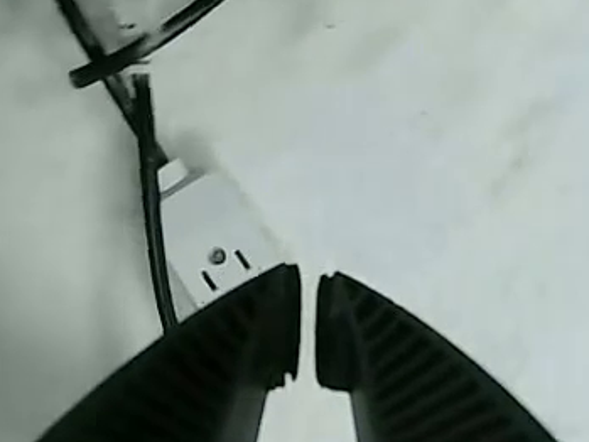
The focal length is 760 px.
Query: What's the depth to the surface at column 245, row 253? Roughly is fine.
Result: Looks like 252 millimeters.
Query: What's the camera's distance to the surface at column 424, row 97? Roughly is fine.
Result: Looks like 247 millimeters.
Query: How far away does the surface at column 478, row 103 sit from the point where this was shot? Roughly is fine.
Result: Somewhere near 248 millimeters.
